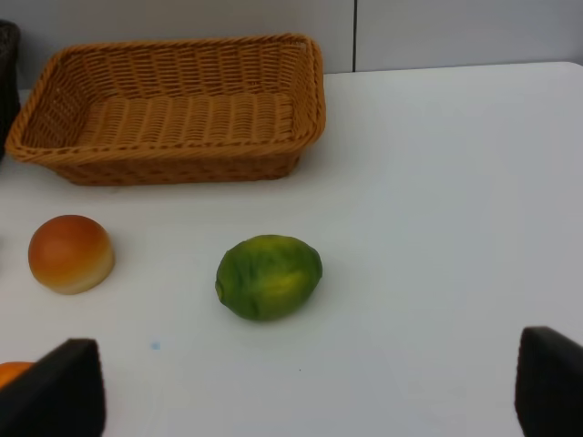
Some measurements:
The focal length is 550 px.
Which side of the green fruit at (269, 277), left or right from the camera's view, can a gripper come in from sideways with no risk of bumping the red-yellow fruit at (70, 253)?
Right
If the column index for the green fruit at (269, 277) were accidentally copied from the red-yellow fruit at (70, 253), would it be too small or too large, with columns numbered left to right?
Too small
